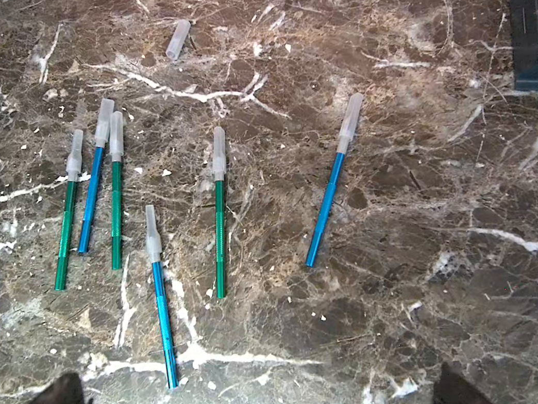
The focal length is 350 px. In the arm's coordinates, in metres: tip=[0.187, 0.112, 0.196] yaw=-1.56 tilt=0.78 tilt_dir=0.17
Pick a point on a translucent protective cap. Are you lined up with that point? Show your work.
Translucent protective cap: pixel (348, 129)
Spot straight below the gripper: (294, 338)
Error right in the picture: about 0.052 m
Error up in the picture: about 0.158 m
Picture right, in the arm's axes = (cos(yaw), sin(yaw)) = (cos(-1.56), sin(-1.56)) = (0.011, -1.000)
Picture up, in the arm's axes = (-sin(yaw), cos(yaw)) = (1.000, 0.011)
Move = error right * picture right + error up * picture up = 0.052 * (0.011, -1.000) + 0.158 * (1.000, 0.011) = (0.159, -0.050) m
New position = tip + move = (0.187, 0.112) + (0.159, -0.050) = (0.346, 0.062) m
Distance to move = sqrt(0.159^2 + (-0.050)^2) = 0.167 m
Lined up (within 0.02 m)? 0.167 >= 0.02, so no
